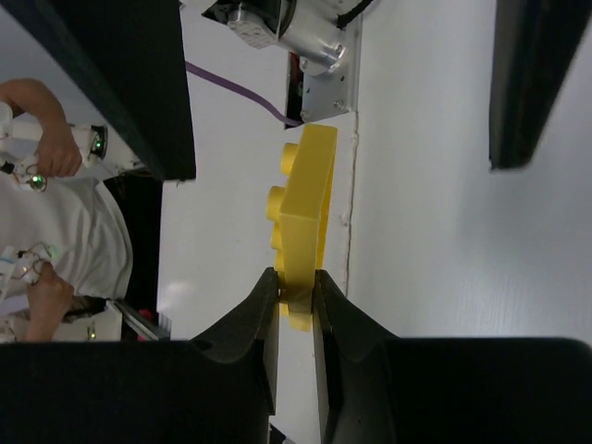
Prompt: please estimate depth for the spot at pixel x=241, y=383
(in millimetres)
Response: Approximately 57 mm

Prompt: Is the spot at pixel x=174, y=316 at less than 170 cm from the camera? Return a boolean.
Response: True

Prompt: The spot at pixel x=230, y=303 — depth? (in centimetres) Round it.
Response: Approximately 60 cm

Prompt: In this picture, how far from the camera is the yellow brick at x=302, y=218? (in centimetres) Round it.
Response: Approximately 9 cm

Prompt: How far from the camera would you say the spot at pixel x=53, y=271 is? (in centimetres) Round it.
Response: Approximately 89 cm

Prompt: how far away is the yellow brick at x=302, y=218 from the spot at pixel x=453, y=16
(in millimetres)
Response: Approximately 329 mm

